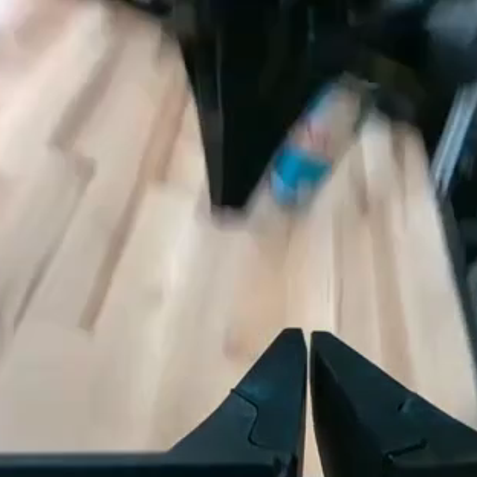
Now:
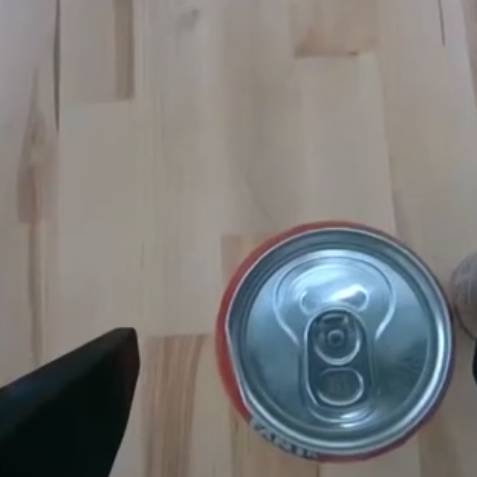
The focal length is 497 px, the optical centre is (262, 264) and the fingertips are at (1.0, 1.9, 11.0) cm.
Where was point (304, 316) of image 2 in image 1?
out of view
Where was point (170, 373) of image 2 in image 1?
out of view
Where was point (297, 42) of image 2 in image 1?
[227, 345]
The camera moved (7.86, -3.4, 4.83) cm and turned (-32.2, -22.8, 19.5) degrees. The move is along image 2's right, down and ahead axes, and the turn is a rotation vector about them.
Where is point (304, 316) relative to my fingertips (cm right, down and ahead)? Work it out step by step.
In image 1: out of view, so can't triangulate
Depth ~ 11.9 cm
Right of the camera = (x - centre x) * depth / focal length = (304 - 262) * 11.9 / 497 = 1.0 cm
Down from the camera = (y - centre y) * depth / focal length = (316 - 264) * 11.9 / 497 = 1.2 cm
Offset = (right, down, depth) - fingertips = (1.0, 1.2, 11.9) - (1.0, 1.9, 11.0) = (0.0, -0.7, 0.9) cm
Between the fingers? maybe
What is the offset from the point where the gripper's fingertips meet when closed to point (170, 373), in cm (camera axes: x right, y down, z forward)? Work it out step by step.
In image 1: out of view, so can't triangulate
Depth ~ 24.4 cm
Right of the camera = (x - centre x) * depth / focal length = (170 - 262) * 24.4 / 497 = -4.5 cm
Down from the camera = (y - centre y) * depth / focal length = (373 - 264) * 24.4 / 497 = 5.4 cm
Offset = (right, down, depth) - fingertips = (-4.5, 5.4, 24.4) - (1.0, 1.9, 11.0) = (-5.5, 3.5, 13.4) cm
Between the fingers? no
